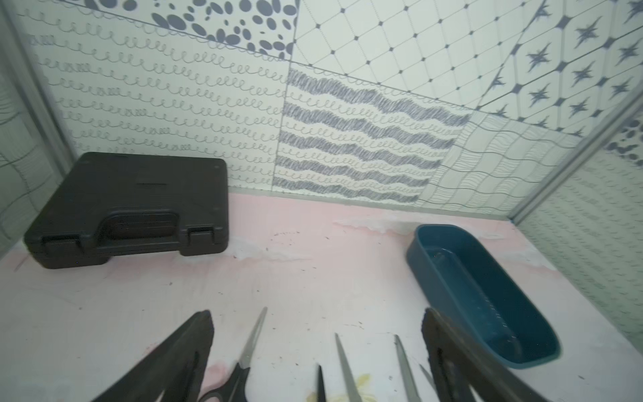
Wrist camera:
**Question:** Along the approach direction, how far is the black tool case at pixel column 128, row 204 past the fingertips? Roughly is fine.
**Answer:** About 23 centimeters.

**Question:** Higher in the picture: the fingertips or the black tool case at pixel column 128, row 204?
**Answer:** The black tool case at pixel column 128, row 204.

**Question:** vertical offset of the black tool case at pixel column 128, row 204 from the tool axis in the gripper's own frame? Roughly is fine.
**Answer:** Down 7 centimeters.

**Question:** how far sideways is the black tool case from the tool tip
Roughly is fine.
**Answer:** Left 28 centimeters.

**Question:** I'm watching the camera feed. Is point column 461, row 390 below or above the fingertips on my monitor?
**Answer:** Below.

